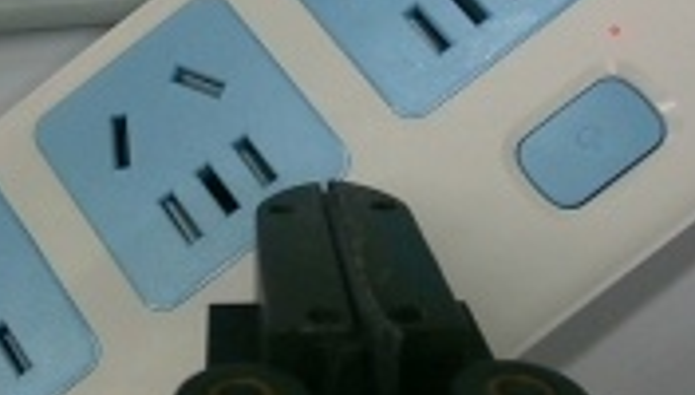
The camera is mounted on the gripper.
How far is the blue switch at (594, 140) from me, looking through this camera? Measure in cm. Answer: 11.4 cm
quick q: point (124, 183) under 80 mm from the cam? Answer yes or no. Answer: no
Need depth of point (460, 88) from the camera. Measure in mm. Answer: 116 mm
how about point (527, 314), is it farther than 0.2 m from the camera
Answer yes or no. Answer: no
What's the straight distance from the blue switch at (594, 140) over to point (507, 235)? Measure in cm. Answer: 1.7 cm
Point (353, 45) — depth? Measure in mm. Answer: 118 mm
